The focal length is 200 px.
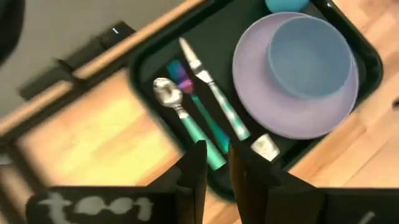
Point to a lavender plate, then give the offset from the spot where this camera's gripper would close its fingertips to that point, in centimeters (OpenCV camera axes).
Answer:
[256,93], offset (10.1, -6.1, 29.9)

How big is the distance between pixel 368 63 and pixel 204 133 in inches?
16.07

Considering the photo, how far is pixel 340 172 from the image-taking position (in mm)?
412

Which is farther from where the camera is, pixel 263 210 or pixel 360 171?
pixel 360 171

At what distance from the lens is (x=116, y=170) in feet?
1.226

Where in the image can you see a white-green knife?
(215,93)

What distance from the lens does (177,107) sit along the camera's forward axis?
0.391 m

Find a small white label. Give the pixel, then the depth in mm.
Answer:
(264, 147), 398 mm

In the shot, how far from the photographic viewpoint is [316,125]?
40.6 centimetres

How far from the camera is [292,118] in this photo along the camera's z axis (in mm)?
410

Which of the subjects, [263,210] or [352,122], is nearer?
[263,210]

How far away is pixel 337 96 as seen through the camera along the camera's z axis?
0.422 meters

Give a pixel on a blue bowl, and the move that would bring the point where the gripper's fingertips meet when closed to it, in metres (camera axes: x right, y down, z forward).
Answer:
(308, 56), offset (0.210, -0.137, 0.299)

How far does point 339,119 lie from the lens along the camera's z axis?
15.76 inches

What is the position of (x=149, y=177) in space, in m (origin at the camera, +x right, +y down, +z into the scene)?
(-0.097, 0.118, 0.377)

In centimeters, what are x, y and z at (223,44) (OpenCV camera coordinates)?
(4.6, -14.9, 43.0)

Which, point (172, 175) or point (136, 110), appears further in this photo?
point (136, 110)

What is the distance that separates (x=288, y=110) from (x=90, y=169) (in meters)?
0.401

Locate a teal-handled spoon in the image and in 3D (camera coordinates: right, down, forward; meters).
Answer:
(167, 93), at (-0.066, -0.041, 0.388)

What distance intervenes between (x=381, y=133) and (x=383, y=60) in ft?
0.584

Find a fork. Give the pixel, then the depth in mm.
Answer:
(183, 76), 403 mm

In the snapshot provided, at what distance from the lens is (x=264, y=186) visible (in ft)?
0.197

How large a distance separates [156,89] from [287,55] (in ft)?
0.882
